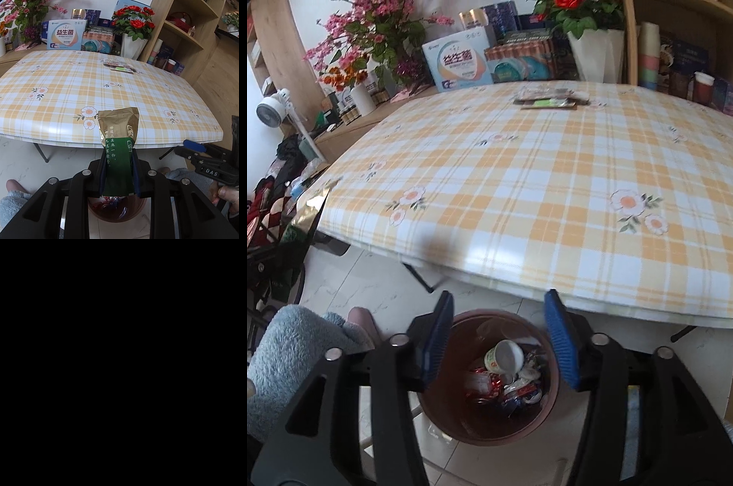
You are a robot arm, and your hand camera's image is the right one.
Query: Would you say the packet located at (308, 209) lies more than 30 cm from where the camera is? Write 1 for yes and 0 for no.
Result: 0
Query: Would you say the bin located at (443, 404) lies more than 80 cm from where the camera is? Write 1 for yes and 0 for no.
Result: 0
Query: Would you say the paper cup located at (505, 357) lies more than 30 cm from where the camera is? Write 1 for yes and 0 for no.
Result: 1
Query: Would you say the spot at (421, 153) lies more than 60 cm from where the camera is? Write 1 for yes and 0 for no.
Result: 0
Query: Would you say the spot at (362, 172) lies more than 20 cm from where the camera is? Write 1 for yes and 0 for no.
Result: 1
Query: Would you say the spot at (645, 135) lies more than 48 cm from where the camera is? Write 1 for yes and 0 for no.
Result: 0
